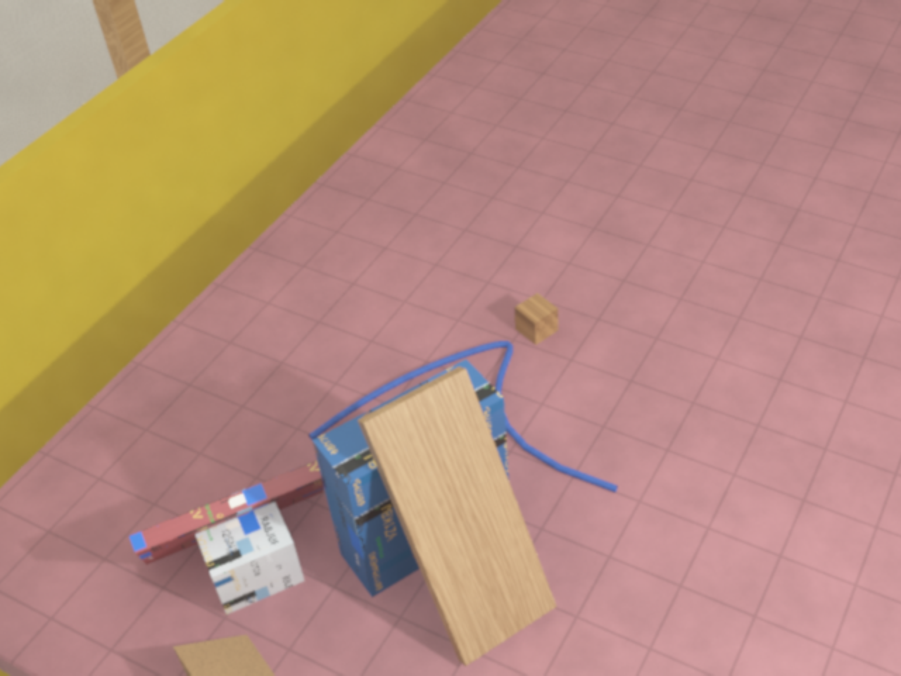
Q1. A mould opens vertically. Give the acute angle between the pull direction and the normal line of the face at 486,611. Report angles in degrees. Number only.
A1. 59

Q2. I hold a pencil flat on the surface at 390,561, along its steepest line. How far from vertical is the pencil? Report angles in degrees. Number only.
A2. 0

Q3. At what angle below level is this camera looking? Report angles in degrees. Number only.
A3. 45

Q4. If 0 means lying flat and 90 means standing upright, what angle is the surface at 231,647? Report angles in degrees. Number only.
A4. 37

